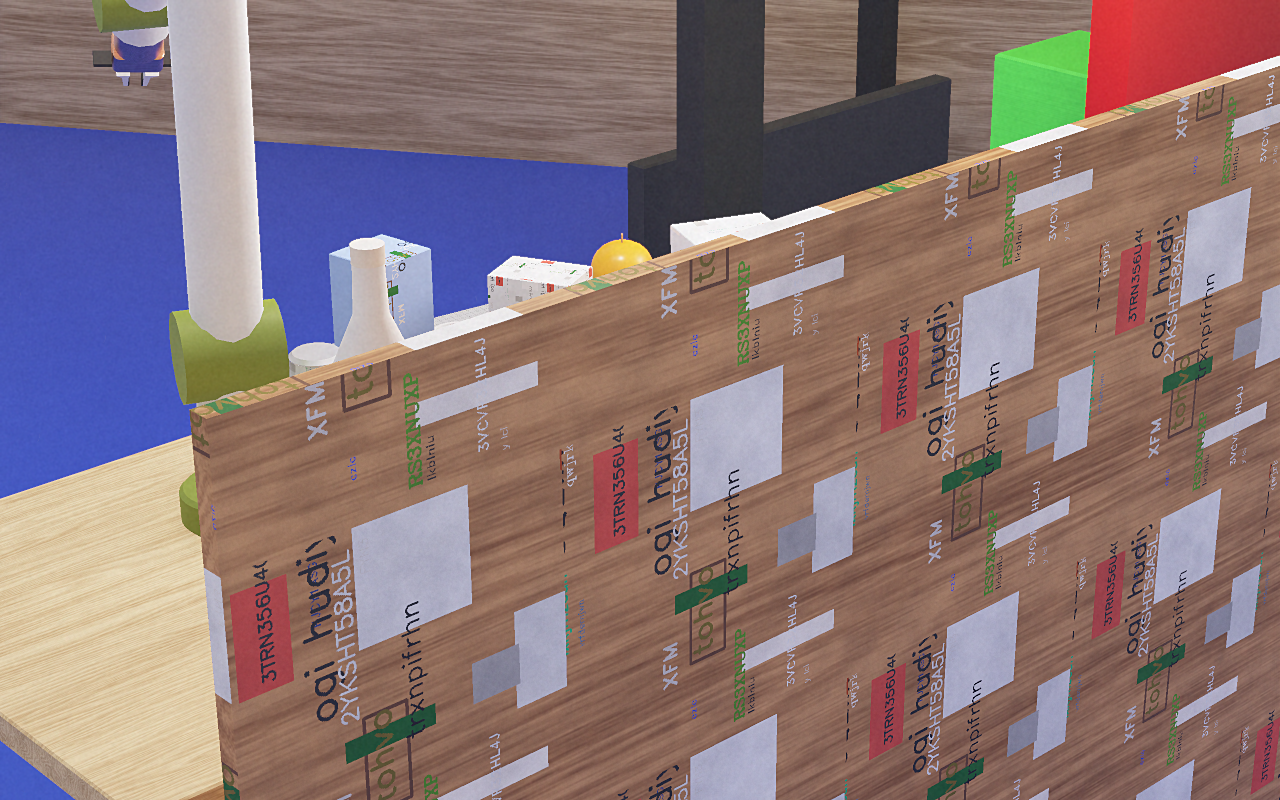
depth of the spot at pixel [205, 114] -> Around 6.6 feet.
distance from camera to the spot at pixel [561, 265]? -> Around 7.8 feet.
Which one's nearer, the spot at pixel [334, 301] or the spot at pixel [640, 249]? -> The spot at pixel [334, 301].
